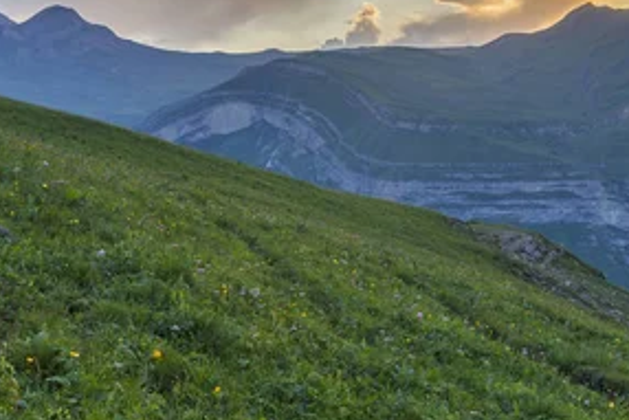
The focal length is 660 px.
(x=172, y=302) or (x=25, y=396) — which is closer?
(x=25, y=396)

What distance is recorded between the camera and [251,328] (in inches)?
509

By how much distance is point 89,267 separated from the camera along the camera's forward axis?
13417 mm

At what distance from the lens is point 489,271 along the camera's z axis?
43415 millimetres

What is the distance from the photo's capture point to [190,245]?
17.8 meters

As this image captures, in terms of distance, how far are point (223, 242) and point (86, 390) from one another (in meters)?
11.3

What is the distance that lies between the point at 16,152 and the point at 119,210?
19.9 feet

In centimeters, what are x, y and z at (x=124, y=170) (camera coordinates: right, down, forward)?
(-934, -197, 3206)

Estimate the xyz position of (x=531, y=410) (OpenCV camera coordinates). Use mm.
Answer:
(4370, 4007, 13937)

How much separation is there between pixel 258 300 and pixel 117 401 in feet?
20.9

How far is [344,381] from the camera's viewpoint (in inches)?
492

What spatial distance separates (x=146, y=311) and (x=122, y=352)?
6.13ft

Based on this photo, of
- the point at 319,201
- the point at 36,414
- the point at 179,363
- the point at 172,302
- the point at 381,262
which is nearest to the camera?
the point at 36,414

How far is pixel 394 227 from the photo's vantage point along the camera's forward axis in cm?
5635

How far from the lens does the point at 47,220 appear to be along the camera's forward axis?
1562 cm

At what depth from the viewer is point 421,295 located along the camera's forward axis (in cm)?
2258

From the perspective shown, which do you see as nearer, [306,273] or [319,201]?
[306,273]

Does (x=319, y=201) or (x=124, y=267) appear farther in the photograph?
(x=319, y=201)

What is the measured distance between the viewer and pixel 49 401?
797cm

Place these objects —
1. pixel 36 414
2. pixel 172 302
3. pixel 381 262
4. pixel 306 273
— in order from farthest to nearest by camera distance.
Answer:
pixel 381 262
pixel 306 273
pixel 172 302
pixel 36 414

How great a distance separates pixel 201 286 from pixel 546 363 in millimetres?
10605

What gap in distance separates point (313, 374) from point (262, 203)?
98.5 ft

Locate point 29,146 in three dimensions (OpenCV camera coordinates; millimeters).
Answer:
(-10772, -2425, 24534)
